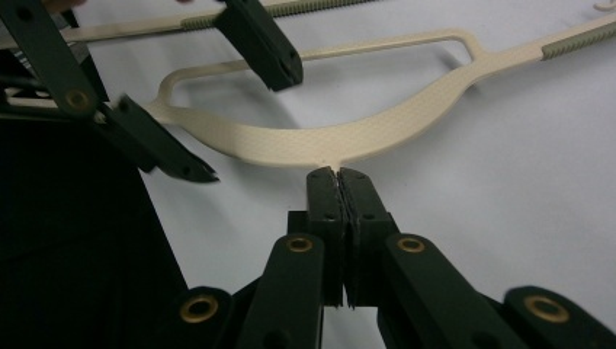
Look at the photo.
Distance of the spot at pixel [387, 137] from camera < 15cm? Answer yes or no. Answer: Yes
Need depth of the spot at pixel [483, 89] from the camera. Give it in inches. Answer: ~6.0in
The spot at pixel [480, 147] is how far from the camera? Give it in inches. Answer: ~5.6in
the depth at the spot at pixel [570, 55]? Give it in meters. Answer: ~0.153m
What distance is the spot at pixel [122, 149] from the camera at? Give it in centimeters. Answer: ~9.9cm
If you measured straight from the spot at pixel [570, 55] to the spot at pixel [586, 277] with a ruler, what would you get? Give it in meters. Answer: ~0.105m
